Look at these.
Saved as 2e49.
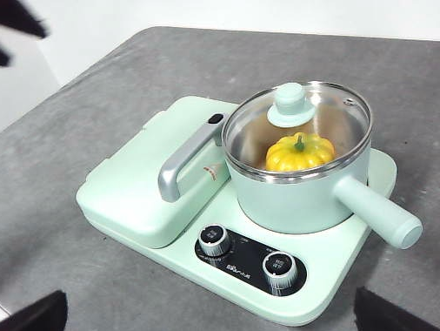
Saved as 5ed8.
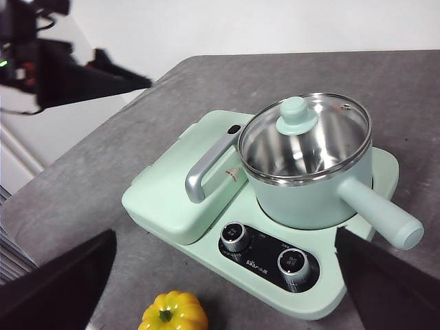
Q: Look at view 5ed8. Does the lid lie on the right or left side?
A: Right.
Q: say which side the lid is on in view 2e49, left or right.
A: Right.
